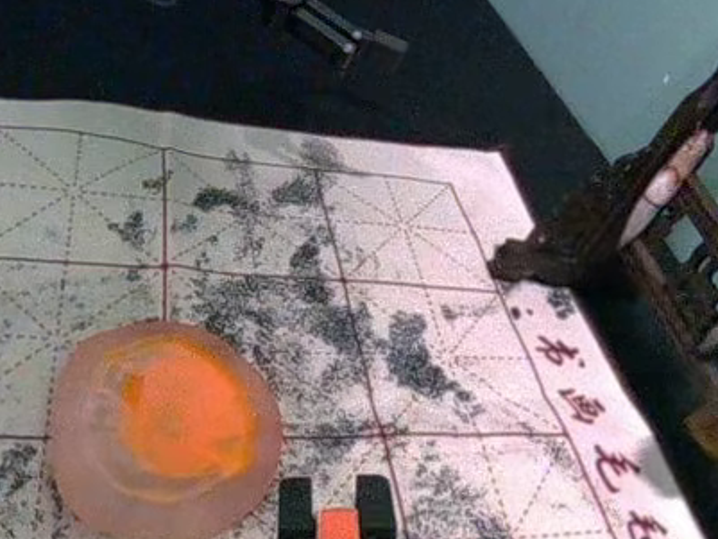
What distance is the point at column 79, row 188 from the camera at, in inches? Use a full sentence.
Looking through the camera, the point at column 79, row 188 is about 15.0 in away.
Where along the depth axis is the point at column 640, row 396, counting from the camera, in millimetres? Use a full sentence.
From the viewpoint of this photo, the point at column 640, row 396 is 400 mm away.
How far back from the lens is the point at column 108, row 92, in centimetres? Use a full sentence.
Measured from the camera, the point at column 108, row 92 is 45.3 cm away.
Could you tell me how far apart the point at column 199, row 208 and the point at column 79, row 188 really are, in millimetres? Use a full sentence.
The 3D distance between the point at column 199, row 208 and the point at column 79, row 188 comes to 67 mm.
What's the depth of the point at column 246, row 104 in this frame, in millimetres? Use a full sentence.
The distance from the camera to the point at column 246, row 104 is 490 mm.
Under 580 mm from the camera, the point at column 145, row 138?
yes
